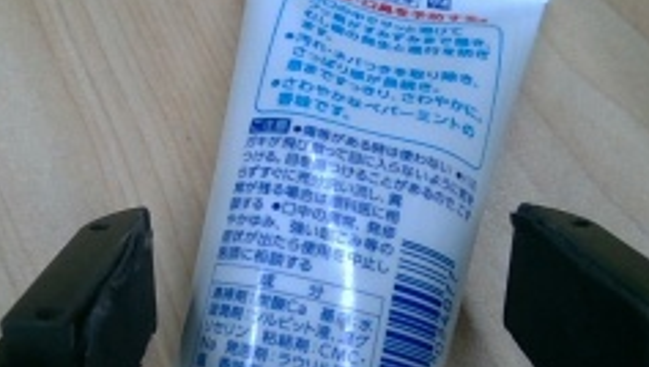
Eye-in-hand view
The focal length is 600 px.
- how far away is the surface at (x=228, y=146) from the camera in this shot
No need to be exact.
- 0.10m
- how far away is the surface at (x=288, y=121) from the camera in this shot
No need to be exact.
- 0.10m
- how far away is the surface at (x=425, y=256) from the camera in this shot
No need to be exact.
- 0.09m
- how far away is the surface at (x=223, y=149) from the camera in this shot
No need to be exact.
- 0.10m
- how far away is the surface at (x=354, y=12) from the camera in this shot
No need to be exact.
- 0.11m
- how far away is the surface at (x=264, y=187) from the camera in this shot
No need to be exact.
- 0.09m
